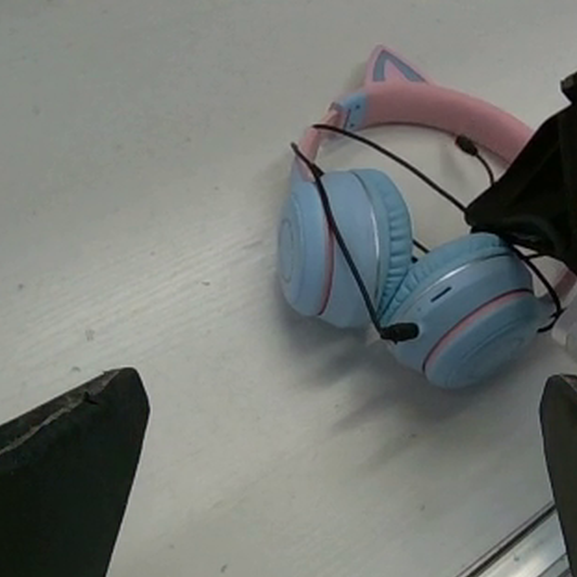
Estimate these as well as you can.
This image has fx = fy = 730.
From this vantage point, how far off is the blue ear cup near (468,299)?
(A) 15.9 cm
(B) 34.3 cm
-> B
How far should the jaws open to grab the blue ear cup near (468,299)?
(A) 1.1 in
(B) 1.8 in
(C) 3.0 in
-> C
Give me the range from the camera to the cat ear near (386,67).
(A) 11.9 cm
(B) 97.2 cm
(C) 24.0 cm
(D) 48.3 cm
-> D
